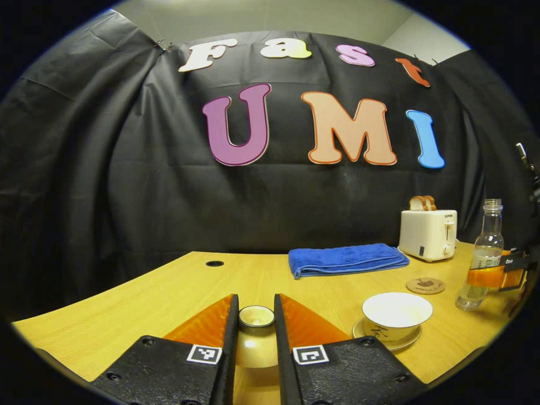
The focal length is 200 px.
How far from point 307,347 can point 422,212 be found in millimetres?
573

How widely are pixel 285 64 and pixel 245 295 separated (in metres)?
0.93

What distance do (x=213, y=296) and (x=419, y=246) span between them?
0.56 metres

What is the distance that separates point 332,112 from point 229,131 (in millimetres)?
374

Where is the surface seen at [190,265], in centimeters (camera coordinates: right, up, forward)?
(-22.8, -20.6, 50.8)

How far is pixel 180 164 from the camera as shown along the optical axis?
2.160 feet

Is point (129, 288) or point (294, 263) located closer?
point (129, 288)

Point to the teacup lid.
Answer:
(257, 339)

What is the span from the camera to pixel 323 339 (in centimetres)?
7.3

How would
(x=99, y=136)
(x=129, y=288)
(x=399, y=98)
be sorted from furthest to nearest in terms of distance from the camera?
(x=399, y=98), (x=99, y=136), (x=129, y=288)

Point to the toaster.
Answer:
[429, 233]

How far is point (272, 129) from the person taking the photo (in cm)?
64.4

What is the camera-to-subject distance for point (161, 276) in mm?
391

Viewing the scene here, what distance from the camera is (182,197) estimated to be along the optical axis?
0.67 metres

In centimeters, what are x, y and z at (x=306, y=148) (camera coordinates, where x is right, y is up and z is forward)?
(12.5, 20.8, 63.4)

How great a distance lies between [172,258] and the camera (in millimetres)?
657

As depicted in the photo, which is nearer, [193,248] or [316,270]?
[316,270]

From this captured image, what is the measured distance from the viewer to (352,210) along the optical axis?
62.6 cm

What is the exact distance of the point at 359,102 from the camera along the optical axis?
59.9cm
